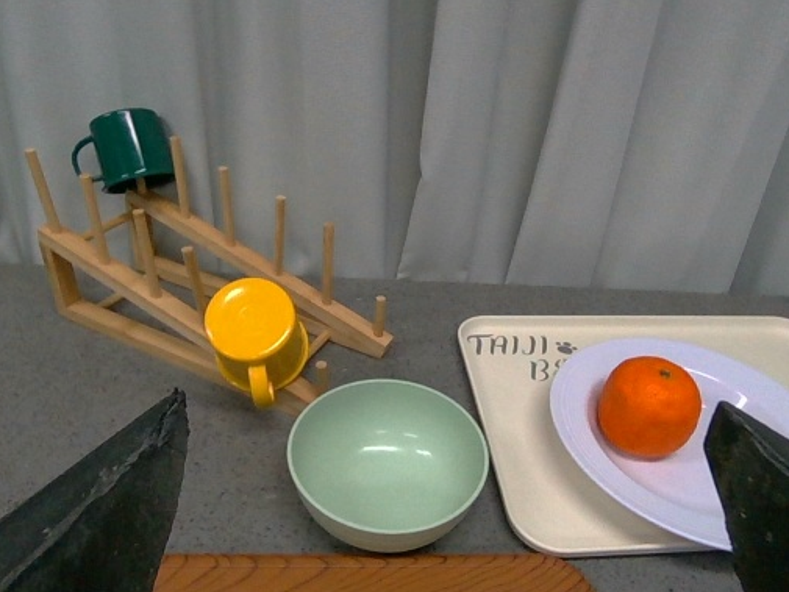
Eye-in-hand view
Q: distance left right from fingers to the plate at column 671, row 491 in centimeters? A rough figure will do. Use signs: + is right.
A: 21
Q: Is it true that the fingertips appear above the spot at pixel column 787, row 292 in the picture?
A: no
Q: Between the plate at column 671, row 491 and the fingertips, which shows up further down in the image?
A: the plate at column 671, row 491
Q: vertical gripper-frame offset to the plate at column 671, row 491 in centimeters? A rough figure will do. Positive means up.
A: -29
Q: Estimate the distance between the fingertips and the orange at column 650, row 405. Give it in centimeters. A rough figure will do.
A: 41
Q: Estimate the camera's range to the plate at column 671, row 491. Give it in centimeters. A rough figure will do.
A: 47
